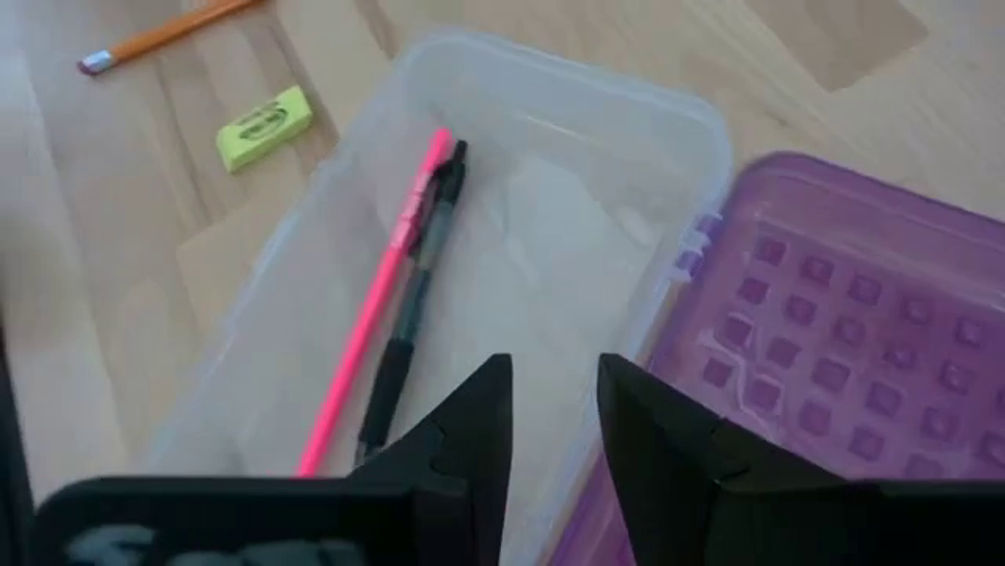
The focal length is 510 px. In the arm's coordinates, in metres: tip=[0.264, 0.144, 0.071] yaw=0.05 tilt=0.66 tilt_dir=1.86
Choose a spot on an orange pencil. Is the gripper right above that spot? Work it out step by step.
Orange pencil: at (102, 60)
Going straight down, the gripper lands at: (573, 395)
Error right in the image ~ -0.242 m
Error up in the image ~ 0.177 m
Image right, in the arm's axes = (cos(yaw), sin(yaw)) = (cos(0.05), sin(0.05)) = (0.999, 0.050)
Image up, in the arm's axes = (-sin(yaw), cos(yaw)) = (-0.050, 0.999)
Move = error right * image right + error up * image up = -0.242 * (0.999, 0.050) + 0.177 * (-0.050, 0.999) = (-0.251, 0.165) m
Goal = tip + move = (0.264, 0.144) + (-0.251, 0.165) = (0.013, 0.309) m
Distance to move = sqrt((-0.251)**2 + 0.165**2) = 0.300 m
Lined up (within 0.02 m)? 0.300 >= 0.02, so no
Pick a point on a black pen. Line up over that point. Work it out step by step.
Black pen: at (396, 360)
Going straight down, the gripper lands at: (573, 395)
Error right in the image ~ -0.065 m
Error up in the image ~ 0.013 m
Image right, in the arm's axes = (cos(yaw), sin(yaw)) = (cos(0.05), sin(0.05)) = (0.999, 0.050)
Image up, in the arm's axes = (-sin(yaw), cos(yaw)) = (-0.050, 0.999)
Move = error right * image right + error up * image up = -0.065 * (0.999, 0.050) + 0.013 * (-0.050, 0.999) = (-0.066, 0.010) m
Goal = tip + move = (0.264, 0.144) + (-0.066, 0.010) = (0.198, 0.154) m
Distance to move = sqrt((-0.066)**2 + 0.010**2) = 0.067 m
Lined up already (within 0.02 m)? 0.067 >= 0.02, so no
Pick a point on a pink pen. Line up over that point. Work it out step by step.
Pink pen: at (402, 235)
Going straight down, the gripper lands at: (573, 395)
Error right in the image ~ -0.068 m
Error up in the image ~ 0.065 m
Image right, in the arm's axes = (cos(yaw), sin(yaw)) = (cos(0.05), sin(0.05)) = (0.999, 0.050)
Image up, in the arm's axes = (-sin(yaw), cos(yaw)) = (-0.050, 0.999)
Move = error right * image right + error up * image up = -0.068 * (0.999, 0.050) + 0.065 * (-0.050, 0.999) = (-0.071, 0.062) m
Goal = tip + move = (0.264, 0.144) + (-0.071, 0.062) = (0.193, 0.206) m
Distance to move = sqrt((-0.071)**2 + 0.062**2) = 0.094 m
Lined up already (within 0.02 m)? 0.094 >= 0.02, so no
